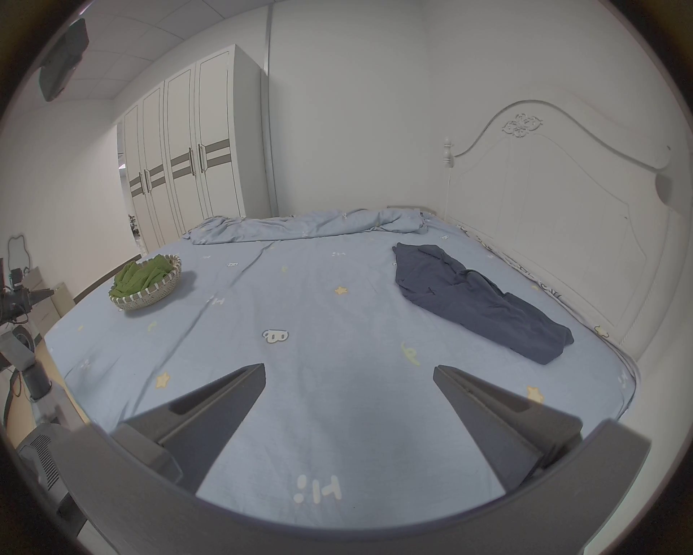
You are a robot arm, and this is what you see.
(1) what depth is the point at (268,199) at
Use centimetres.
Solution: 177.6 cm
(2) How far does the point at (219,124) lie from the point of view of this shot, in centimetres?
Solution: 100.8 cm
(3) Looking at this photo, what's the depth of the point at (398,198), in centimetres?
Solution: 176.0 cm
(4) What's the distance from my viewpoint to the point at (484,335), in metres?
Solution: 0.301 m
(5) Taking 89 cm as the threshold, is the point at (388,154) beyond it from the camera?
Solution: Yes
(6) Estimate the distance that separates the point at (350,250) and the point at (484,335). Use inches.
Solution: 20.8 in
